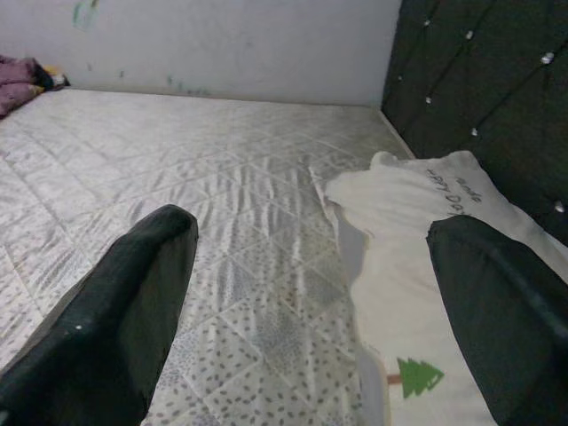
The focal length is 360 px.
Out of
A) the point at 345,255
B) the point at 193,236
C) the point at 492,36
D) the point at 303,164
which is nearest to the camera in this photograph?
the point at 193,236

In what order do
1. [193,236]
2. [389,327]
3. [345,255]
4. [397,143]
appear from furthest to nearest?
[397,143], [345,255], [389,327], [193,236]

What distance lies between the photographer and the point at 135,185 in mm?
846

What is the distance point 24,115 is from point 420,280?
128.2 cm

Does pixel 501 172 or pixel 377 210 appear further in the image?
pixel 501 172

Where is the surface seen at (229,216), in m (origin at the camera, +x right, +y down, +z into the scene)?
(-0.117, 0.018, 0.767)

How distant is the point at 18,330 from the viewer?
50.5 centimetres

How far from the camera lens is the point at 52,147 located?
0.981m

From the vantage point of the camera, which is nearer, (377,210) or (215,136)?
(377,210)

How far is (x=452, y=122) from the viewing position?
86.6cm

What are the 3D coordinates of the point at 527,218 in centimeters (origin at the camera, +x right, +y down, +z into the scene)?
(36.6, 1.5, 54.4)

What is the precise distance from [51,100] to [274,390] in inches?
51.36

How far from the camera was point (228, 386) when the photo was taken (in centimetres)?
46.1

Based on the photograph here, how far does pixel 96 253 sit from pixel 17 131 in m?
0.677

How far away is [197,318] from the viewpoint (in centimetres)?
54.5

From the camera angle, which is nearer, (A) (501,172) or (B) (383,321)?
(B) (383,321)

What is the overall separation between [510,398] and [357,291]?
0.448 m

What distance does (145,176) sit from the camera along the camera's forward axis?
2.898ft

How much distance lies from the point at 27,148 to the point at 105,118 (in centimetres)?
26.8

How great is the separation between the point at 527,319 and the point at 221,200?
0.779m

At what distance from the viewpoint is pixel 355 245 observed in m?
0.574

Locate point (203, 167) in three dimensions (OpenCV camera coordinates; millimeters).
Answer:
(-211, -107, 943)

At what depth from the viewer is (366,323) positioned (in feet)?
1.518
